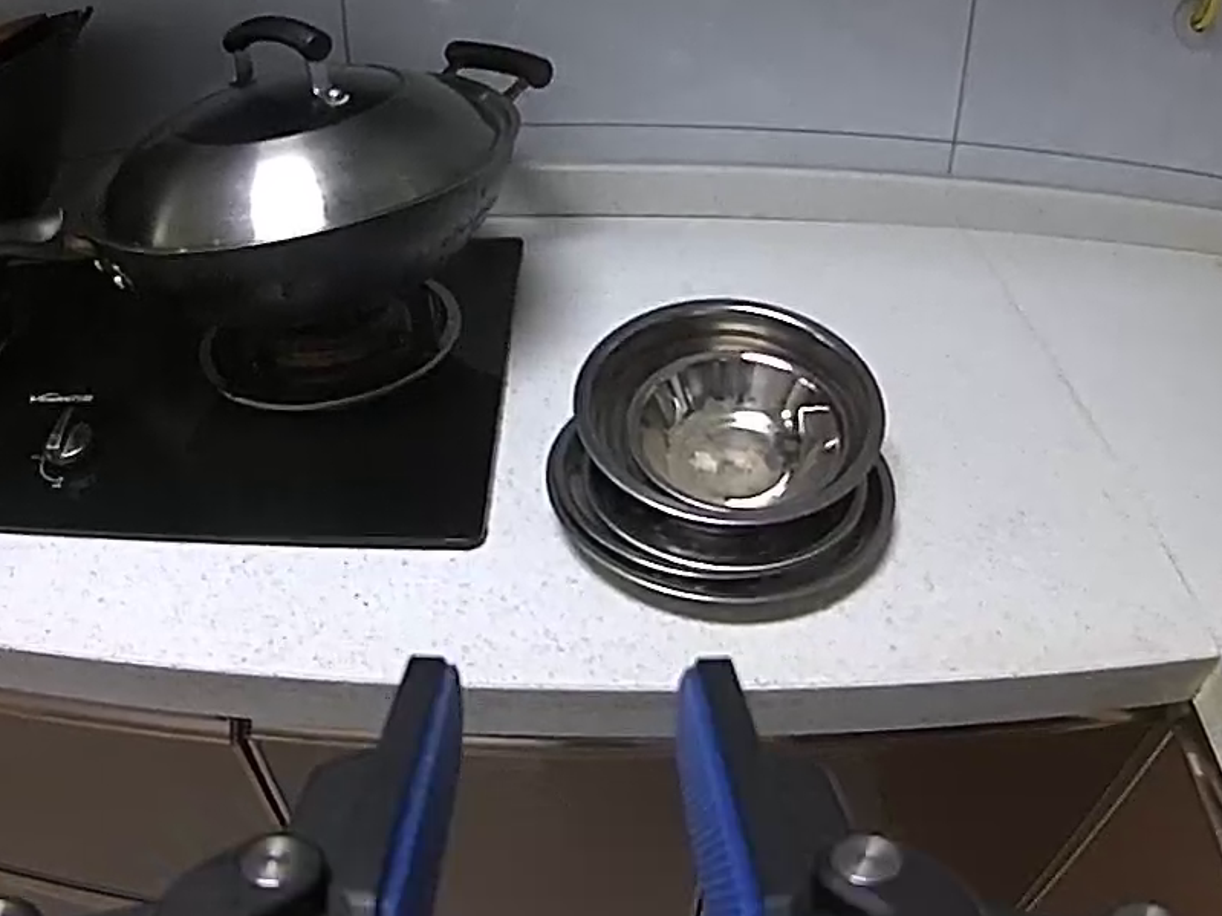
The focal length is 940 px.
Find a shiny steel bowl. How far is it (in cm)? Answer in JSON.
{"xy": [724, 410], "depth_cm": 56.4}
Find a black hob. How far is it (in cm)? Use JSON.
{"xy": [95, 424], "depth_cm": 61.4}
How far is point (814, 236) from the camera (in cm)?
84.0
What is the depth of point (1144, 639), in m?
0.449
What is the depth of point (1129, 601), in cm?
47.2
